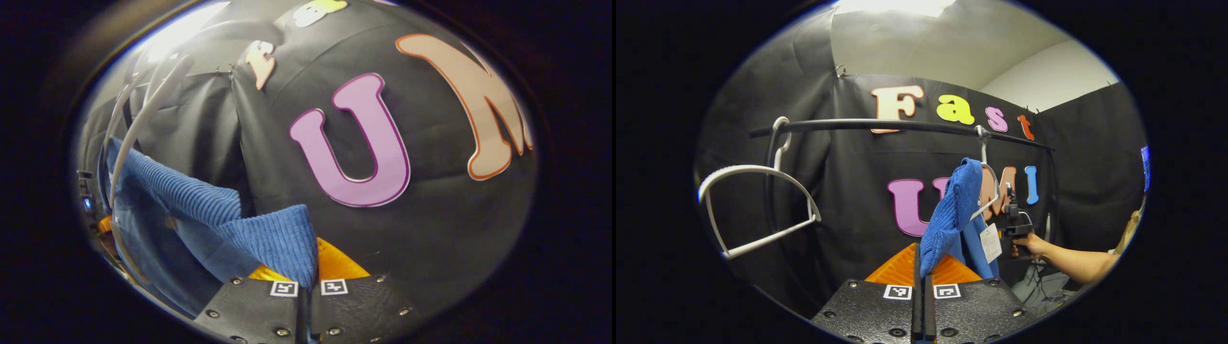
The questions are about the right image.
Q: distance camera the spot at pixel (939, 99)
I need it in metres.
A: 0.730 metres
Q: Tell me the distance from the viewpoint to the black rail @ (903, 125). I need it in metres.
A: 0.220 metres
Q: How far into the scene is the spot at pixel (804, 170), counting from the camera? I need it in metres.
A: 0.372 metres
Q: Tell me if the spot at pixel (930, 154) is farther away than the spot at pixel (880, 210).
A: Yes
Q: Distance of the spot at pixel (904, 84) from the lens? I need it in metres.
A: 0.700 metres
